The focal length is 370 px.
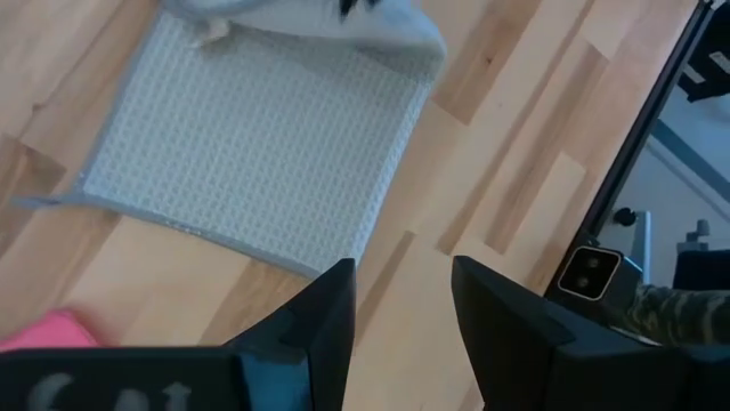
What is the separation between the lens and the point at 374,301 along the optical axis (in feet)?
0.950

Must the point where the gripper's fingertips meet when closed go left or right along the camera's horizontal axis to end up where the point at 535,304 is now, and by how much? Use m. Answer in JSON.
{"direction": "right", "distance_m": 0.023}

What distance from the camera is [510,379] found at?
7.2cm

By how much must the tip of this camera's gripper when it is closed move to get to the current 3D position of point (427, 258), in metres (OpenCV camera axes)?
(0.037, 0.021, 0.190)

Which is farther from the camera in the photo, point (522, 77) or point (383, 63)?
point (522, 77)

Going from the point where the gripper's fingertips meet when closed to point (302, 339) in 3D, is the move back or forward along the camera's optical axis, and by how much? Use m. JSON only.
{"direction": "back", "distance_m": 0.049}

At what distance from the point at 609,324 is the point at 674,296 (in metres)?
0.586

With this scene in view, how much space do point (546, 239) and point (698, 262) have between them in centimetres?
80.2

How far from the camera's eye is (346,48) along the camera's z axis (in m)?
0.282

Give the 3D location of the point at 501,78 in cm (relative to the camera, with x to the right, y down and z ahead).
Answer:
(11.3, -11.2, 31.4)

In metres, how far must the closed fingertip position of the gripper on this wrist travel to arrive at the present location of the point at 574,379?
0.060

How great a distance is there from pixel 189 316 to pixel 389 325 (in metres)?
0.147

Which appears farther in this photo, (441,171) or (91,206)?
(441,171)

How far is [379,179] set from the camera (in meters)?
0.289

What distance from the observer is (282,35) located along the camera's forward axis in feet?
0.888

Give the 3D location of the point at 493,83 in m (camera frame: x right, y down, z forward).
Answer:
(0.106, -0.107, 0.312)

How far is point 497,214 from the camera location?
0.314 meters

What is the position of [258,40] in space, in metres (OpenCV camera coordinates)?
(-0.080, -0.123, 0.267)

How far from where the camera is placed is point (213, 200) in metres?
0.261

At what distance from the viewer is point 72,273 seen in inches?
9.49

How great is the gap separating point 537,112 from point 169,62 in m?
0.295

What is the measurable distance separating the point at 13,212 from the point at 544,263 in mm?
396

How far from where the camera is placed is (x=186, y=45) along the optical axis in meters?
0.255

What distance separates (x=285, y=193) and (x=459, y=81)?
0.168m

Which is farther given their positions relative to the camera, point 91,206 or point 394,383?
point 394,383
